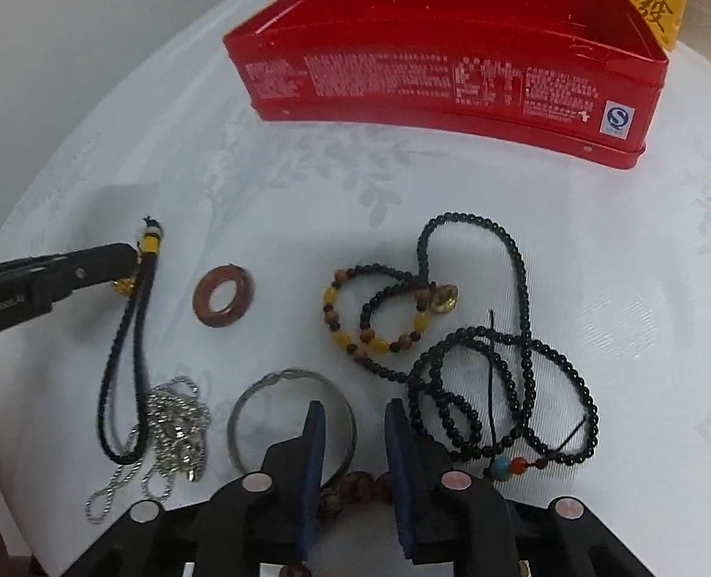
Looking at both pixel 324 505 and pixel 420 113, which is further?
pixel 420 113

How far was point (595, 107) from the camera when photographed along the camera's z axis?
0.445 ft

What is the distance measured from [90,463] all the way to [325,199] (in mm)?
183

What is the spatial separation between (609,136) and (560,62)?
46 millimetres

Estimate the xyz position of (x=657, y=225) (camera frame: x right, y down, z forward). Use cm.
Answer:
(14.5, -3.4, 13.5)

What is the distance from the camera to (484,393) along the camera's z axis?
0.396 ft

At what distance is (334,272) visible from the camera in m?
0.16

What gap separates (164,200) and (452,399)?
0.21 metres

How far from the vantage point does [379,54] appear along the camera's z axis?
0.538 feet

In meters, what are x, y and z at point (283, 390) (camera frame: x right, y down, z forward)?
(-0.028, 0.039, 0.138)

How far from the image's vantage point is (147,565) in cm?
4.7

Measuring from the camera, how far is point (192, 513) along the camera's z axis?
0.225ft

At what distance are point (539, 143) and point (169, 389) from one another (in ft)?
0.72

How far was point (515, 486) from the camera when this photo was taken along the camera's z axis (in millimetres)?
101

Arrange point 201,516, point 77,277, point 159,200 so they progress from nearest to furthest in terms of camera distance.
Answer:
point 201,516, point 77,277, point 159,200

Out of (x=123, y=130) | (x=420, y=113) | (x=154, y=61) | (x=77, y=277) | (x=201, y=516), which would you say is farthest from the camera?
(x=154, y=61)

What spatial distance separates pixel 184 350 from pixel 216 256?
5.1 centimetres

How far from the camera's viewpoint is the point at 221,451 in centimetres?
13.0

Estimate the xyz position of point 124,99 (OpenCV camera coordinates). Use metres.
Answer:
(-0.302, -0.256, 0.379)

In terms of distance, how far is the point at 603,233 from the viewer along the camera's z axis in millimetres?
140

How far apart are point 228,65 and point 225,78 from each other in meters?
0.04

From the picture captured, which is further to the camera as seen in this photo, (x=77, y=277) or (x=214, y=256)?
(x=214, y=256)

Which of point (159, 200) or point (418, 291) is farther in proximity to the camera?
point (159, 200)
